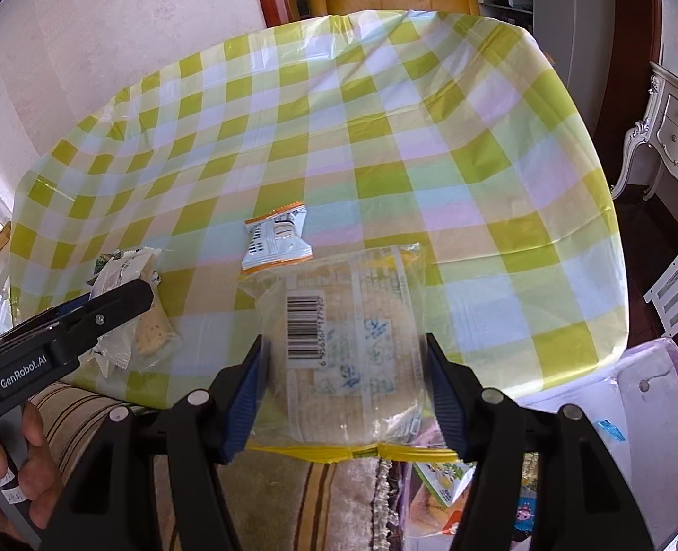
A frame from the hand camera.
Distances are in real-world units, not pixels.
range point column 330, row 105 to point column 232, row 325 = 366 mm
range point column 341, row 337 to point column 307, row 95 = 469 mm
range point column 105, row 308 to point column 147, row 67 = 907 mm
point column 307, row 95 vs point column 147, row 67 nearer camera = point column 307, row 95
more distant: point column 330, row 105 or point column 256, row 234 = point column 330, row 105
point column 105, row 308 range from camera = 108 mm
